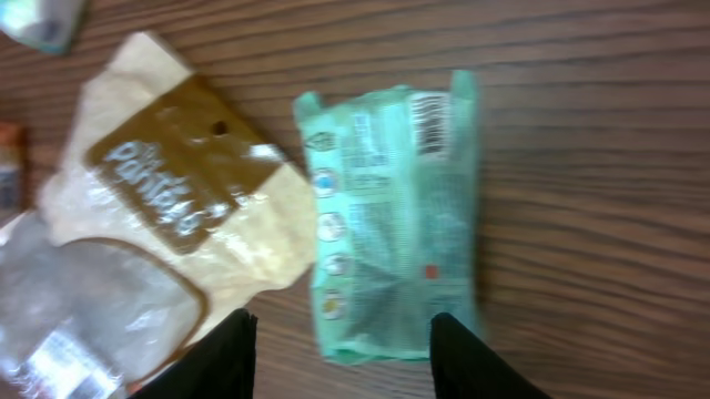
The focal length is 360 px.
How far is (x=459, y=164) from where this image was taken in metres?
0.14

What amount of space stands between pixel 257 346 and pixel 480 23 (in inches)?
7.70

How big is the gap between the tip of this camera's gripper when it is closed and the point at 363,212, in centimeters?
6.5

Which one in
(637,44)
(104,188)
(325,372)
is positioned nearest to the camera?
(637,44)

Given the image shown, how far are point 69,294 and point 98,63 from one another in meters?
0.13

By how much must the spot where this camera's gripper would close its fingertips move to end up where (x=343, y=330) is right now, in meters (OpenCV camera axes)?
(-0.003, 0.022, 0.058)

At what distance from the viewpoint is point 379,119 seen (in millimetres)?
147

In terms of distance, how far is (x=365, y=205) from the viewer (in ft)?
0.50

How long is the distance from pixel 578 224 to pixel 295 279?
13.4 cm

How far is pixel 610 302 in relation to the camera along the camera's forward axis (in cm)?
14.9

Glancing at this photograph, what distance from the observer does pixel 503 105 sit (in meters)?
0.15

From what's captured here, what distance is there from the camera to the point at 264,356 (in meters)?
0.20

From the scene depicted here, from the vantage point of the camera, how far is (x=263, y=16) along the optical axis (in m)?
0.18

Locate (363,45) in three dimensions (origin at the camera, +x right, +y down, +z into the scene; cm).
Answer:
(0.5, -7.1, 16.8)

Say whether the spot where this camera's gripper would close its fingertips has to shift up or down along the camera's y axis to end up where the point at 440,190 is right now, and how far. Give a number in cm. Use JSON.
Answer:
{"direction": "up", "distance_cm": 3.8}

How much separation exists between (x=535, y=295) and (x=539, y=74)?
95 mm

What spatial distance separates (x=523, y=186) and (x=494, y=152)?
0.02 metres

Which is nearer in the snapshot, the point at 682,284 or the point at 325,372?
the point at 682,284

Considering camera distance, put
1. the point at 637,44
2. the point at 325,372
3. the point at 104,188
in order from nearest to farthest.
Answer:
the point at 637,44, the point at 104,188, the point at 325,372

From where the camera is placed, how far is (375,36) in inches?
6.56

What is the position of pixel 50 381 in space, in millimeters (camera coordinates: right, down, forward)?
(-180, 110, 213)

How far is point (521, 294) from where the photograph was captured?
15.9cm

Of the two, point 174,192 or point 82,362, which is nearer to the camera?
point 174,192

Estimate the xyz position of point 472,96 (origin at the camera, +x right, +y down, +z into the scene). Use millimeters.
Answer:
(53, -44, 157)

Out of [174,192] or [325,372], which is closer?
[174,192]

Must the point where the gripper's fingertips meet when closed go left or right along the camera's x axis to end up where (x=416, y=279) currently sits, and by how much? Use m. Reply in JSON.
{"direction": "right", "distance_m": 0.027}

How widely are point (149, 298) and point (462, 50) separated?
0.19 metres
